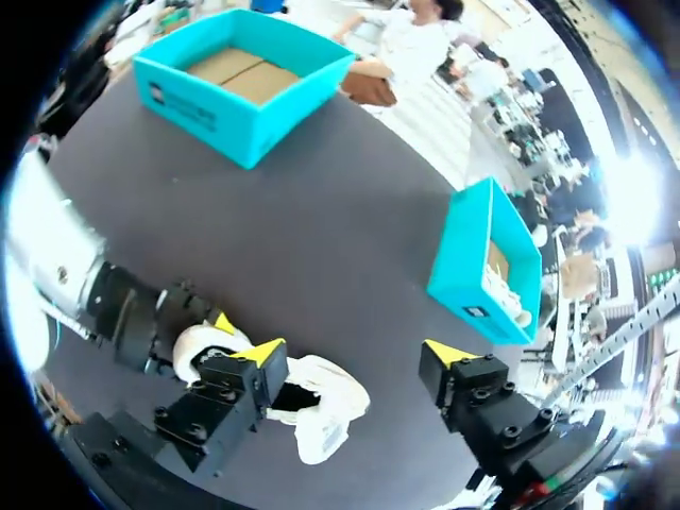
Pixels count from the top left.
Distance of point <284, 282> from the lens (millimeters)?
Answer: I'd say 328 mm.
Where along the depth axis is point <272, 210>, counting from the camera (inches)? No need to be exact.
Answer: Close to 13 in.
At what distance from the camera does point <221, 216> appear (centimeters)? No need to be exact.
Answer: It's roughly 30 cm from the lens.
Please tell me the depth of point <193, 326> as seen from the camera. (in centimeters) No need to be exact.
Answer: 20 cm, roughly.
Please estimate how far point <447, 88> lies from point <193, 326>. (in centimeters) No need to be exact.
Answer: Just about 414 cm.
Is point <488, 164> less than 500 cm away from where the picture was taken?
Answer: yes
